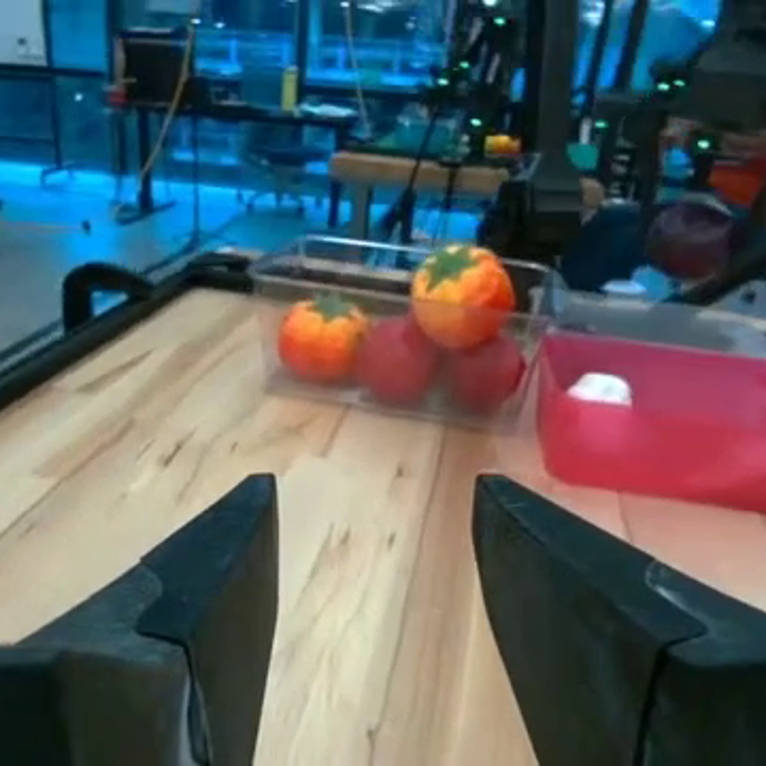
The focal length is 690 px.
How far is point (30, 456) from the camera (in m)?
0.464
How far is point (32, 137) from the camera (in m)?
5.108
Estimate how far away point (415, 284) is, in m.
0.515
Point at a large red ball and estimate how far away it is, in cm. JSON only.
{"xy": [398, 354], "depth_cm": 52.5}
